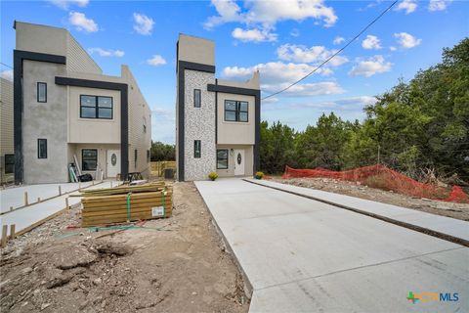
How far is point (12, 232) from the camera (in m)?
4.54
